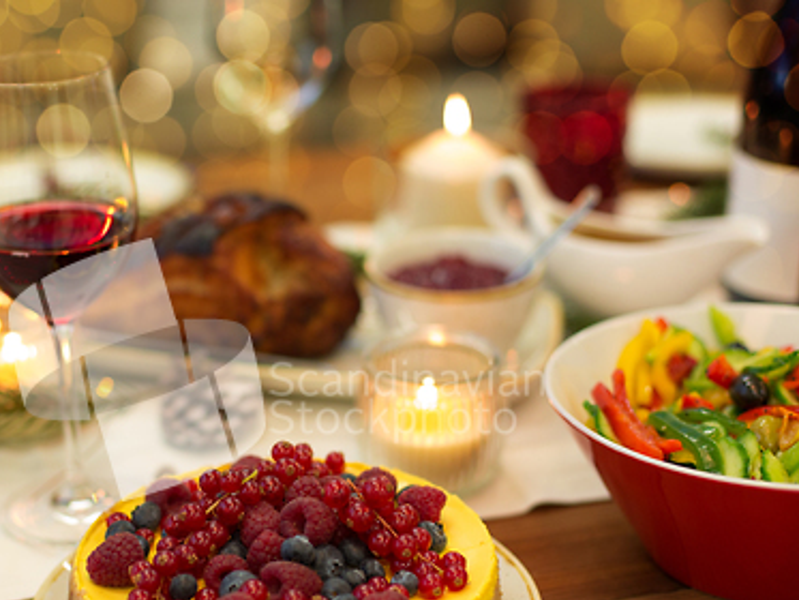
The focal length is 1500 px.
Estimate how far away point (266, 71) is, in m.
1.046
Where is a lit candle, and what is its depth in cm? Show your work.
Pixel: (446, 172)
Opposite edges: (427, 226), (465, 99)
Size in the image = sqrt((465 - 427)^2 + (226 - 99)^2) = 133 px
True size: about 9.5 cm
Distance from the camera = focal length * true size / size in the image = 1500 * 9.5 / 133 = 107.1 cm
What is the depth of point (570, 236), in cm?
95.2
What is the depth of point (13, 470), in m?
0.842
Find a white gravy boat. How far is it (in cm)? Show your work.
Pixel: (617, 247)
Opposite edges: (483, 215), (763, 245)
Size in the image = sqrt((763 - 483)^2 + (245 - 215)^2) = 282 px
True size: about 17.3 cm
Distance from the camera = focal length * true size / size in the image = 1500 * 17.3 / 282 = 92.0 cm
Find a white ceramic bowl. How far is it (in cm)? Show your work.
Pixel: (455, 305)
Opposite edges: (367, 271), (534, 298)
Size in the image = sqrt((534 - 367)^2 + (298 - 271)^2) = 169 px
True size: about 10.1 cm
Distance from the camera = focal length * true size / size in the image = 1500 * 10.1 / 169 = 89.6 cm
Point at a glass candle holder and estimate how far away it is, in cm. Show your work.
Pixel: (435, 408)
Opposite edges: (408, 333), (465, 491)
Size in the image = sqrt((465 - 408)^2 + (491 - 333)^2) = 168 px
True size: about 9.0 cm
Distance from the camera = focal length * true size / size in the image = 1500 * 9.0 / 168 = 80.4 cm
